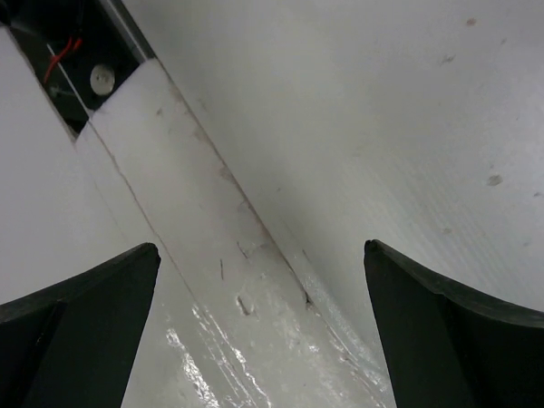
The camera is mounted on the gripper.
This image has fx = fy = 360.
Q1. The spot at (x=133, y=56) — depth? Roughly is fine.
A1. 332 mm

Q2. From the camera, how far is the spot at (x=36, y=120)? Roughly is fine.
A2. 386 mm

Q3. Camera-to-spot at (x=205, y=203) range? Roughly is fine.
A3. 316 mm

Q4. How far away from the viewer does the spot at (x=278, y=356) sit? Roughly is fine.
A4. 301 mm

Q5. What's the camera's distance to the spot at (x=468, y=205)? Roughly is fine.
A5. 245 mm

